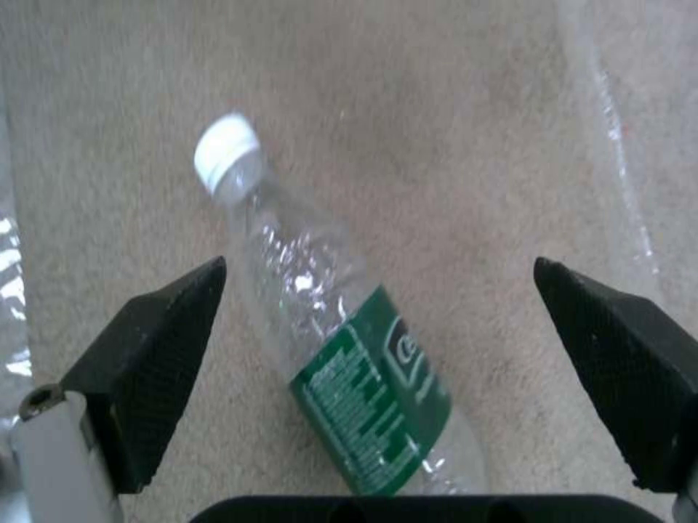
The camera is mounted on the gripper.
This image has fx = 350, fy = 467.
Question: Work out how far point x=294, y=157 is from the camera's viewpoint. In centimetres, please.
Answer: Roughly 20.7 cm.

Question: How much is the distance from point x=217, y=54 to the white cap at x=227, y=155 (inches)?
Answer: That's roughly 2.1 in.

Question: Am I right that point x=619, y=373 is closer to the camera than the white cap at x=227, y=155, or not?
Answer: Yep.

